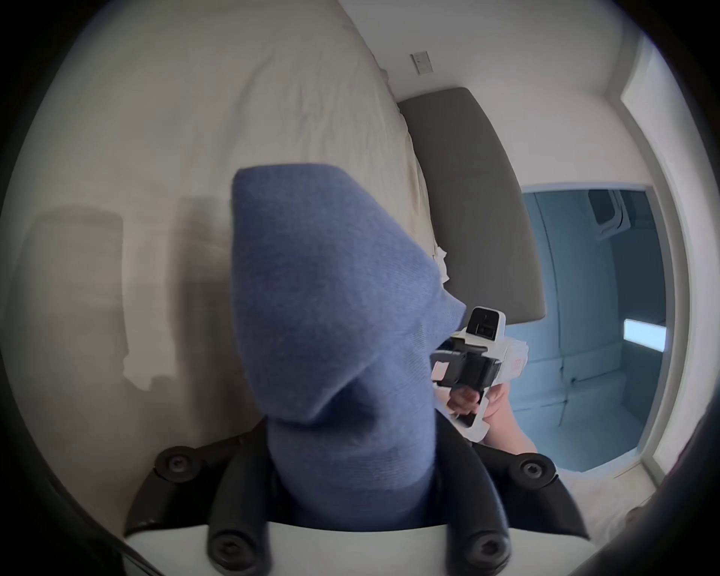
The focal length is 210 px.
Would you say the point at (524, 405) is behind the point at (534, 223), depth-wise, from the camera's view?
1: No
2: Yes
1
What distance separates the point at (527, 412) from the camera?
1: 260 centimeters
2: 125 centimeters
1
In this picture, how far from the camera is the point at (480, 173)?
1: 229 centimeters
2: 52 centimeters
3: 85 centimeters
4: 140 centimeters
3
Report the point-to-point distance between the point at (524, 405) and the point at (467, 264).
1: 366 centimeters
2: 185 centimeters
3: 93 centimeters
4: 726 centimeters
1
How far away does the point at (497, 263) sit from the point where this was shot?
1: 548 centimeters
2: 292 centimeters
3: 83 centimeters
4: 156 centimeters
3
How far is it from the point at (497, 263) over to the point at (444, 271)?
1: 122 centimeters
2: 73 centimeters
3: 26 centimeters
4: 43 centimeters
3
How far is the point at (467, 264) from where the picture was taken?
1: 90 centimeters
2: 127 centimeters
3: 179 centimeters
1
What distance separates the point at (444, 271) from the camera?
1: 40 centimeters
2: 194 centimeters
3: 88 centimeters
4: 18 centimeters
3
